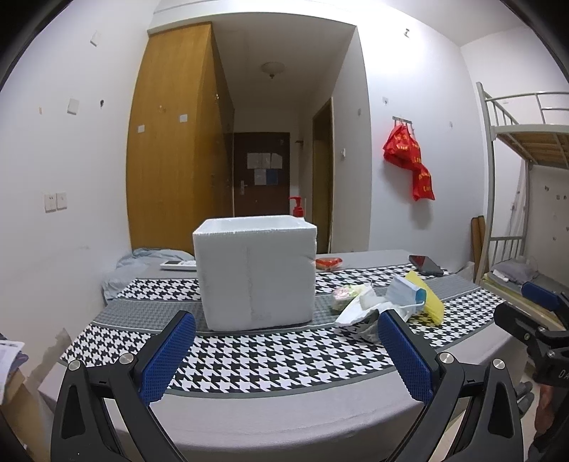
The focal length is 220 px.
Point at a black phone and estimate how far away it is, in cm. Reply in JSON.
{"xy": [423, 263], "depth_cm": 59.0}
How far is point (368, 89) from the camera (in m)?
1.269
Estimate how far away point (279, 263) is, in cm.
31.7
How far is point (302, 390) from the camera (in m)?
0.218
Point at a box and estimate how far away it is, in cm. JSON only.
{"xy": [255, 263], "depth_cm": 30.8}
